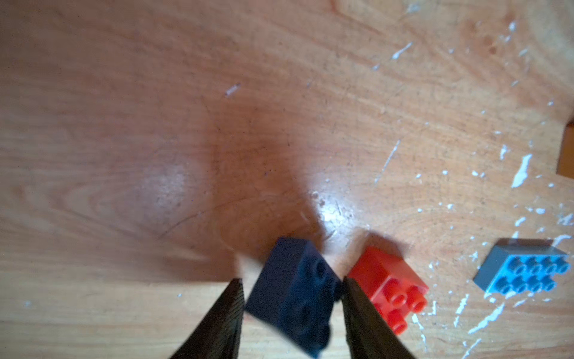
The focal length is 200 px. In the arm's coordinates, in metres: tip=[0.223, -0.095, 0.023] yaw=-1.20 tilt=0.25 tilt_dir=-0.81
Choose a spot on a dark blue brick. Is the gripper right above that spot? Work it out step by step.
Dark blue brick: pixel (297, 288)
Where the gripper would land: (290, 287)
Gap right in the image ≈ 0.001 m
Gap up in the image ≈ 0.014 m
Image right, in the arm's axes = (cos(yaw), sin(yaw)) = (cos(-1.20), sin(-1.20)) = (0.362, -0.932)
Image up, in the arm's axes = (-sin(yaw), cos(yaw)) = (0.932, 0.362)
Move = gap right * image right + gap up * image up = 0.001 * (0.362, -0.932) + 0.014 * (0.932, 0.362) = (0.013, 0.004) m
Target = tip + move = (0.223, -0.095) + (0.013, 0.004) = (0.236, -0.091) m
Distance to move = sqrt(0.013^2 + 0.004^2) = 0.014 m
Lined up (within 0.02 m)? 0.014 < 0.02, so yes
